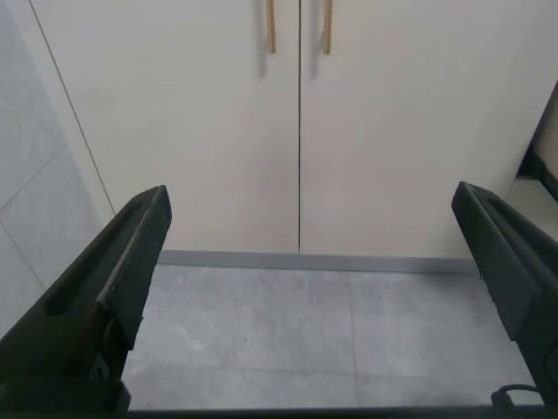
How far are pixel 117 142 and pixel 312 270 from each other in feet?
1.821

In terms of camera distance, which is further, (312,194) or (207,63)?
(312,194)

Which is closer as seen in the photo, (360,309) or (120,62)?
(120,62)

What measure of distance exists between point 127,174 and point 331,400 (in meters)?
0.624

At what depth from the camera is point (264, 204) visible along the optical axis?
0.820 metres

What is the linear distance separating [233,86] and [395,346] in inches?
25.87

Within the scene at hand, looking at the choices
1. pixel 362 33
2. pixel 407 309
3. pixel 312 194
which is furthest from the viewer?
pixel 407 309

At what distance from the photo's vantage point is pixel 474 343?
0.853m

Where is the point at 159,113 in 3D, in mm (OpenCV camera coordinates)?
(-216, -174, 697)

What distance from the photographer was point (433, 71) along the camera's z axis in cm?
61.7

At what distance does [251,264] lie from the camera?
1.008 metres

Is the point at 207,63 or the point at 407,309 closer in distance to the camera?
the point at 207,63

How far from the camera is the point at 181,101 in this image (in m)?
0.680

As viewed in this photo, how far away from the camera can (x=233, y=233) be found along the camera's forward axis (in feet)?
2.893

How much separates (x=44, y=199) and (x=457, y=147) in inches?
29.92

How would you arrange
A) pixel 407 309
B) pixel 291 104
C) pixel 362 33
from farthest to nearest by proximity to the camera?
pixel 407 309
pixel 291 104
pixel 362 33

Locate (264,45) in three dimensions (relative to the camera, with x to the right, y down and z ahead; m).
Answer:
(-0.023, -0.260, 0.611)

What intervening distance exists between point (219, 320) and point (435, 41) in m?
0.738

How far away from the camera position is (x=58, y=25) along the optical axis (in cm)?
61.1

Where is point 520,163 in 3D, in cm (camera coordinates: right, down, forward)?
(45.6, -8.7, 70.8)

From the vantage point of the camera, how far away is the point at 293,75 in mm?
639

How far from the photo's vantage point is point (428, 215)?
0.809 m

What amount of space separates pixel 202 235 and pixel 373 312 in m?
0.449
